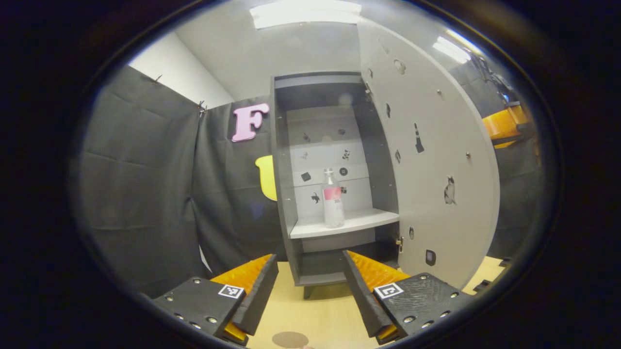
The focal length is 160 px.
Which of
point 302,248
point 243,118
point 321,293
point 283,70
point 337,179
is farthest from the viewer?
point 283,70

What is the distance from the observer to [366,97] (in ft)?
1.785

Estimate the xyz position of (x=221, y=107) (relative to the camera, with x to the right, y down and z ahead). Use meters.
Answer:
(-0.768, -0.689, 1.082)

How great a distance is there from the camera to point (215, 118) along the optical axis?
104.2 cm

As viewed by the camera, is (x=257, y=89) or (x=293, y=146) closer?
(x=293, y=146)

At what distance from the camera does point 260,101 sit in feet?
3.686

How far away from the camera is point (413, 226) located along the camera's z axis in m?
0.330

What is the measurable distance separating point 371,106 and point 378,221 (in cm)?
49.2

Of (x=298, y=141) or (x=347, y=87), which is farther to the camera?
(x=298, y=141)

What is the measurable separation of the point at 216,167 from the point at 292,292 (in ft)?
3.202

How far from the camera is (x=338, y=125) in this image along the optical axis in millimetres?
769

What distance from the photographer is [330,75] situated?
508mm

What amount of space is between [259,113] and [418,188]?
115.1cm

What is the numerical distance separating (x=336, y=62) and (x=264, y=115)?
179.9 centimetres

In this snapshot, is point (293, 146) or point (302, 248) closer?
point (302, 248)

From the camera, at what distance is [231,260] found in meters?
0.849

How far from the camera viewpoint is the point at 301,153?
75.7cm

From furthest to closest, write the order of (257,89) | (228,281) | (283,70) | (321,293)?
(257,89) → (283,70) → (321,293) → (228,281)

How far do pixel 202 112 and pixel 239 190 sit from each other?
95.7cm

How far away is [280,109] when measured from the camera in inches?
23.32

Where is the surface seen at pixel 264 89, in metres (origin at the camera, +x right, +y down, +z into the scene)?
(-0.870, -1.892, 2.473)

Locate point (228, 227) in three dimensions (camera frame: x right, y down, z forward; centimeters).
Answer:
(-53.6, 38.3, 87.7)

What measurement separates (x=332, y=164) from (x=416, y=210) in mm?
477
